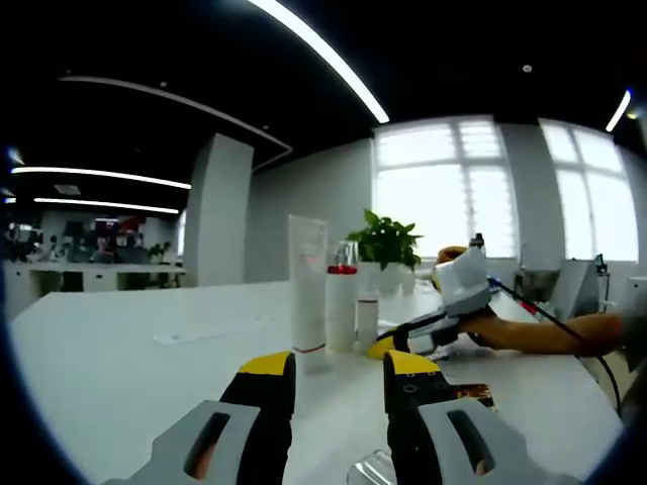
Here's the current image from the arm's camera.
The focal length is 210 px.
Operator: How long would a straight line from the point at x=439, y=124 to the point at x=362, y=399 be?
A: 9.86 m B: 2.89 m C: 18.20 m D: 5.34 m
Robot: B
Operator: dist the point at x=335, y=384 to the point at x=439, y=377?
A: 0.04 m B: 0.17 m C: 0.08 m
Robot: B
Operator: Out of the point at x=439, y=377 and the point at x=493, y=198, which one is the farther away?
A: the point at x=439, y=377 B: the point at x=493, y=198
Robot: B
Operator: Less than 5.2 m from the camera: is that where the point at x=398, y=171 is?
A: No B: Yes
Robot: B
